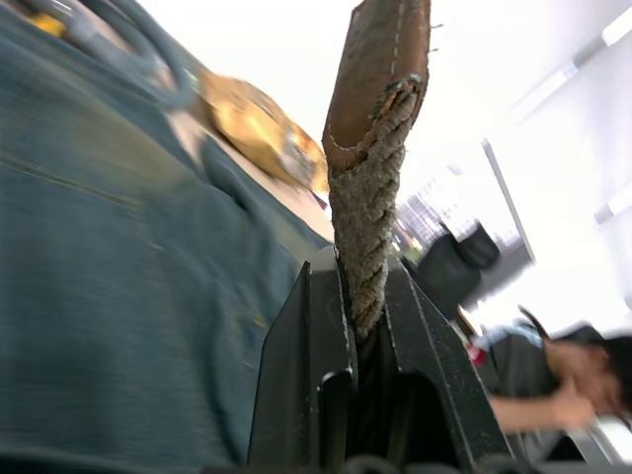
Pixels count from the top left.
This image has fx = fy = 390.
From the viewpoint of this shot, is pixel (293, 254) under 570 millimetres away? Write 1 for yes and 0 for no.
1
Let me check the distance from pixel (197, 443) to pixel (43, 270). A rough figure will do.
103 millimetres.
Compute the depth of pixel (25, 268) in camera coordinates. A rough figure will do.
163 millimetres.
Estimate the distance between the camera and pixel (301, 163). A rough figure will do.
583 millimetres.
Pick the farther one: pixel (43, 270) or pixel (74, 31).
Pixel (74, 31).
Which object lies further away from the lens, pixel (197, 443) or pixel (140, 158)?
Pixel (140, 158).
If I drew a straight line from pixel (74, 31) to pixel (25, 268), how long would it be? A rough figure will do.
286 millimetres.
